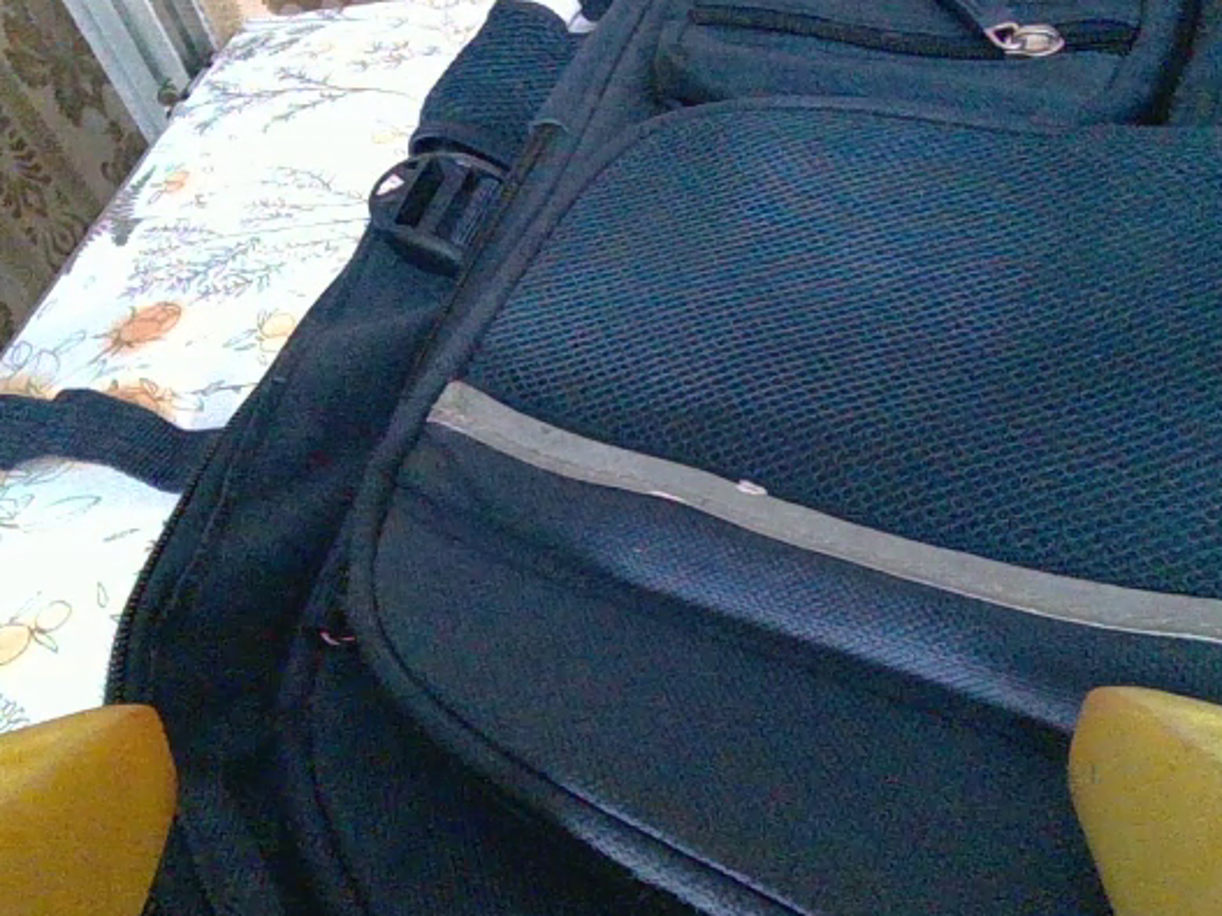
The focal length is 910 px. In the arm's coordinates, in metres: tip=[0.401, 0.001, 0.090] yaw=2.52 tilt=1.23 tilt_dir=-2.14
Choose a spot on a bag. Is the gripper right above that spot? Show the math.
Bag: pixel (787, 402)
Spot straight below the gripper: (648, 830)
Error right in the picture ≈ 0.025 m
Error up in the picture ≈ 0.062 m
Picture right, in the arm's axes = (cos(yaw), sin(yaw)) = (cos(2.52), sin(2.52)) = (-0.813, 0.582)
Picture up, in the arm's axes = (-sin(yaw), cos(yaw)) = (-0.582, -0.813)
Move = error right × picture right + error up × picture up = 0.025 × (-0.813, 0.582) + 0.062 × (-0.582, -0.813) = (-0.056, -0.036) m
New position = tip + move = (0.401, 0.001) + (-0.056, -0.036) = (0.345, -0.035) m
Distance to move = √((-0.056)² + (-0.036)²) = 0.067 m
Lined up (within 0.02 m)? 0.067 ≥ 0.02, so no
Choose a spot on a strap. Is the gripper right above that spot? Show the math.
Strap: pixel (86, 425)
Spot straight below the gripper: (648, 830)
Error right in the picture ≈ -0.149 m
Error up in the picture ≈ 0.123 m
Picture right, in the arm's axes = (cos(yaw), sin(yaw)) = (cos(2.52), sin(2.52)) = (-0.813, 0.582)
Picture up, in the arm's axes = (-sin(yaw), cos(yaw)) = (-0.582, -0.813)
Move = error right × picture right + error up × picture up = -0.149 × (-0.813, 0.582) + 0.123 × (-0.582, -0.813) = (0.050, -0.187) m
New position = tip + move = (0.401, 0.001) + (0.050, -0.187) = (0.451, -0.186) m
Distance to move = √(0.050² + (-0.187)²) = 0.194 m
Lined up (within 0.02 m)? 0.194 ≥ 0.02, so no
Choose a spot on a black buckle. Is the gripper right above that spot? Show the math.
Black buckle: pixel (432, 202)
Spot straight below the gripper: (648, 830)
Error right in the picture ≈ -0.049 m
Error up in the picture ≈ 0.157 m
Picture right, in the arm's axes = (cos(yaw), sin(yaw)) = (cos(2.52), sin(2.52)) = (-0.813, 0.582)
Picture up, in the arm's axes = (-sin(yaw), cos(yaw)) = (-0.582, -0.813)
Move = error right × picture right + error up × picture up = -0.049 × (-0.813, 0.582) + 0.157 × (-0.582, -0.813) = (-0.052, -0.156) m
New position = tip + move = (0.401, 0.001) + (-0.052, -0.156) = (0.349, -0.155) m
Distance to move = √((-0.052)² + (-0.156)²) = 0.164 m
Lined up (within 0.02 m)? 0.164 ≥ 0.02, so no
